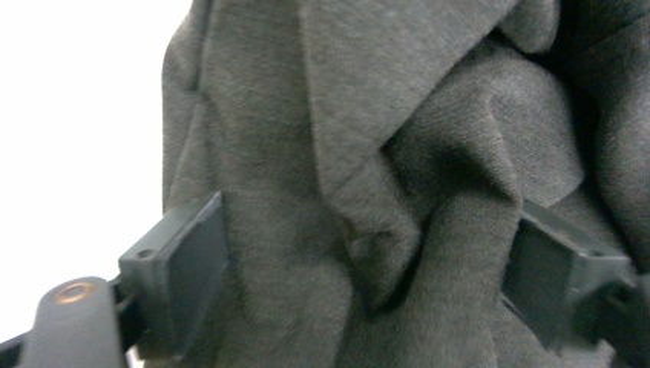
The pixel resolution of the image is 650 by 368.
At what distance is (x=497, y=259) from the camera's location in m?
0.087

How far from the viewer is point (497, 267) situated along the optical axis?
8.7 cm
